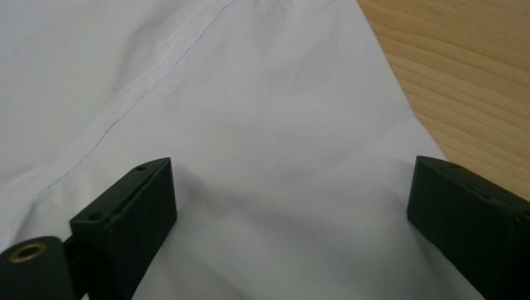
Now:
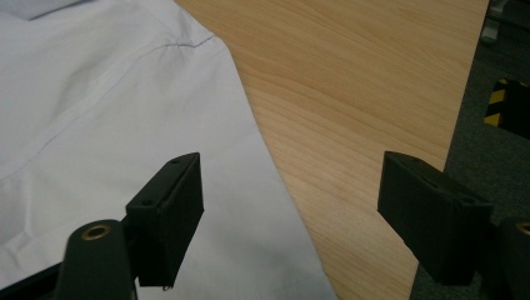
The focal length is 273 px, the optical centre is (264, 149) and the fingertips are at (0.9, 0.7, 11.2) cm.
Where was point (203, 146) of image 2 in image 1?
[332, 138]
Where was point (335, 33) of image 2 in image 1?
out of view
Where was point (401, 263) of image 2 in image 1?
out of view
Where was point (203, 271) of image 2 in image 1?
out of view
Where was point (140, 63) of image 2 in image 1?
[226, 14]
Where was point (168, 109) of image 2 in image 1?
[272, 80]
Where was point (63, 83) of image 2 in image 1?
[122, 45]
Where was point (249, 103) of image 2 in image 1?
[393, 72]
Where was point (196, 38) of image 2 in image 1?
out of view
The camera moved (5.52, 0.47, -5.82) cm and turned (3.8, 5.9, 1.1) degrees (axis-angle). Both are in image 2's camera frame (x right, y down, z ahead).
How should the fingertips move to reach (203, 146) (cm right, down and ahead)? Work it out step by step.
Match in image 1: (332, 138)
Lens distortion: small
With the camera's turn undone = (332, 138) rotated by (-3.8, -5.9, -1.1) degrees = (303, 155)
Shift in x = 303 - 203 = 100 px
Pixels from centre = 303 - 264 = 39 px
Depth = (focal length · move right - pixels from centre · move ahead) / shift = (273 · 5.52 - 39 · (-5.82)) / 100 = (1506.96 - (-226.98)) / 100 = 1733.94 / 100 = 17.3 cm
Right of the camera = (x - centre x) · depth / focal length = (203 - 264) · 17.3 / 273 = -3.9 cm
Down from the camera = (y - centre y) · depth / focal length = (146 - 149) · 17.3 / 273 = -0.2 cm
Offset = (right, down, depth) - fingertips = (-3.9, -0.2, 17.3) - (0.9, 0.7, 11.2) = (-4.8, -0.9, 6.1) cm
Would closing now pinch that exact spot? no
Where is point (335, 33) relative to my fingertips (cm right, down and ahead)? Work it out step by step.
Match in image 1: out of view, so can't triangulate
Depth by eye ≈ 25.1 cm
Right of the camera ≈ 6.6 cm
Down from the camera ≈ -10.8 cm
Offset = (right, down, depth) - fingertips = (6.6, -10.8, 25.1) - (0.9, 0.7, 11.2) = (5.7, -11.5, 13.9) cm
Would closing now pinch that exact spot? no
